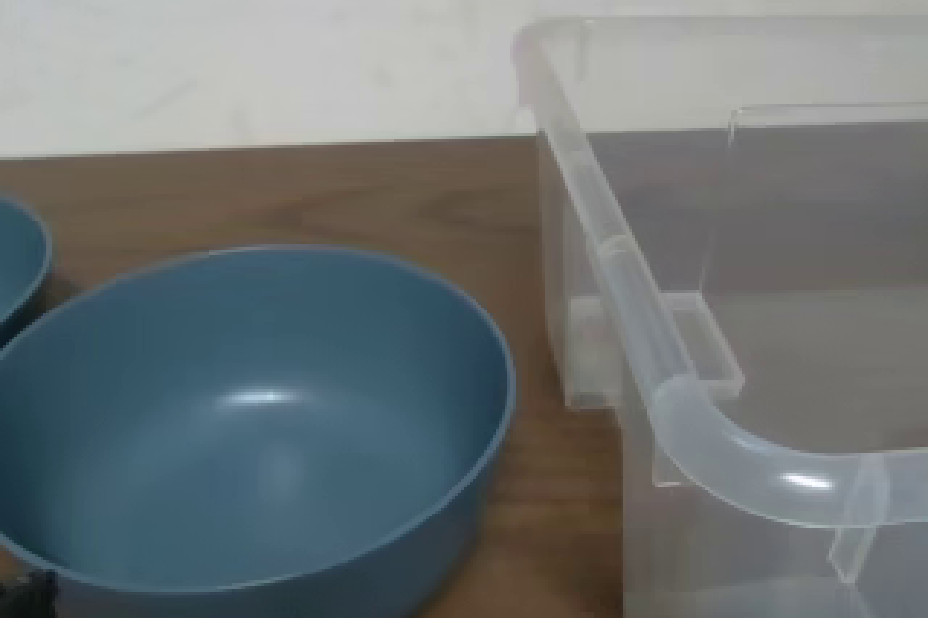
**Would the centre of the photo get closer to the blue bowl near (x=227, y=448) if the blue bowl near (x=227, y=448) were nudged slightly leftward?**
no

**Suppose the image were accidentally flipped left-to-right. On which side of centre would the blue bowl near (x=227, y=448) then be, right or left?**
right

